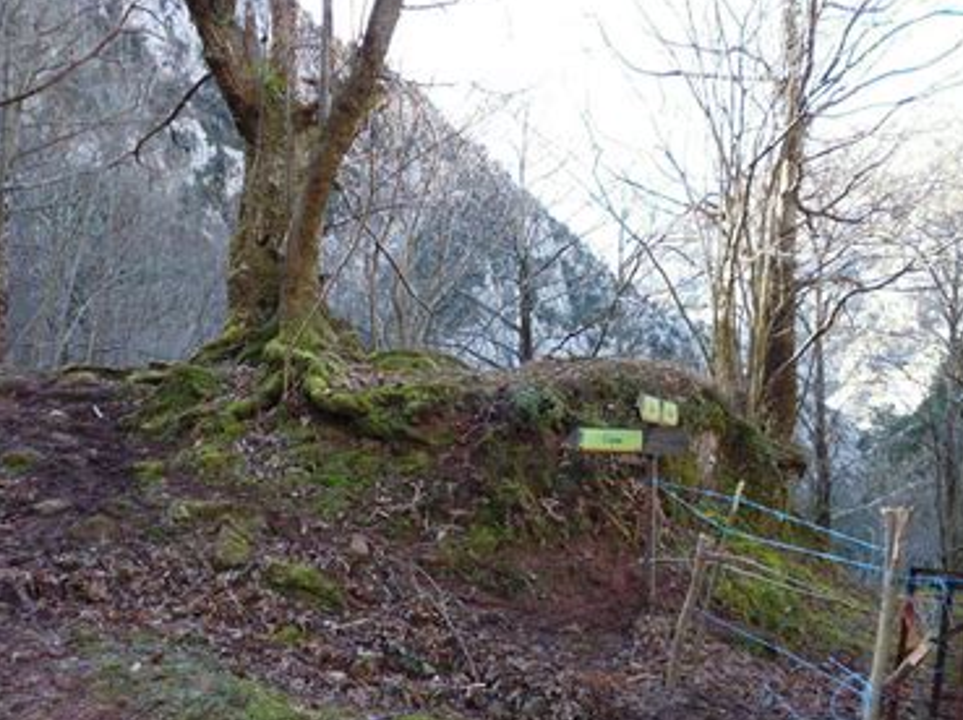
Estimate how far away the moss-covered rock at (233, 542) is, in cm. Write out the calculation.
Edge pixels: (232, 521), (232, 569)
True size ≈ 29.5 cm
Size in the image = 569 − 521 = 48 px
Focal length ≈ 800 px
Distance = focal length × true size / size in the image = 800 × 29.5 / 48 = 491.7 cm
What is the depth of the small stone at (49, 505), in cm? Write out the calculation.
Edge pixels: (33, 509), (70, 503)
True size ≈ 23.3 cm
Size in the image = √((70 − 33)² + (509 − 503)²) = 37 px
Distance = focal length × true size / size in the image = 800 × 23.3 / 37 = 503.8 cm
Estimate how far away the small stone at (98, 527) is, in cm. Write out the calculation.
Edge pixels: (70, 533), (118, 523)
True size ≈ 29.2 cm
Size in the image = √((118 − 70)² + (533 − 523)²) = 49 px
Distance = focal length × true size / size in the image = 800 × 29.2 / 49 = 476.7 cm
